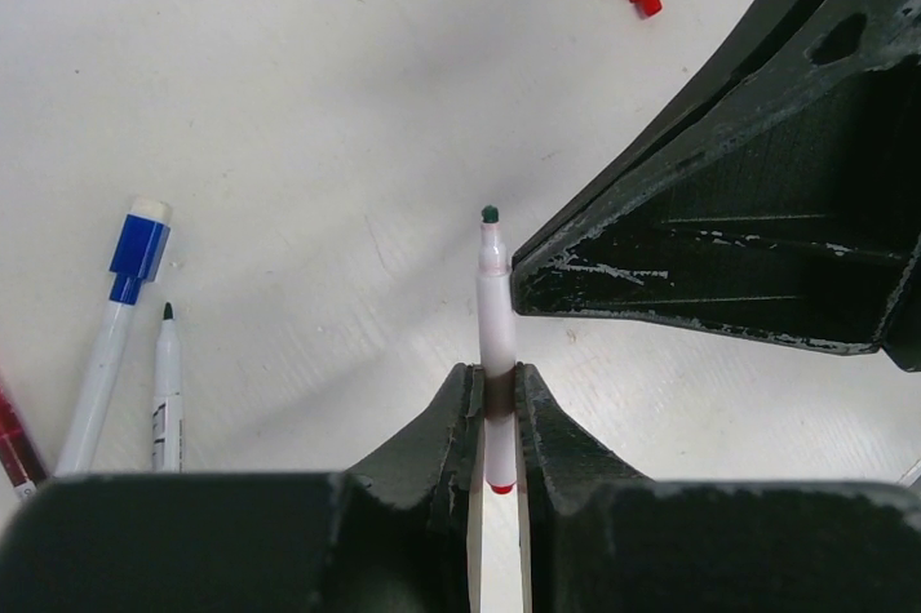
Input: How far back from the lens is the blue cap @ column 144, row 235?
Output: 0.210 meters
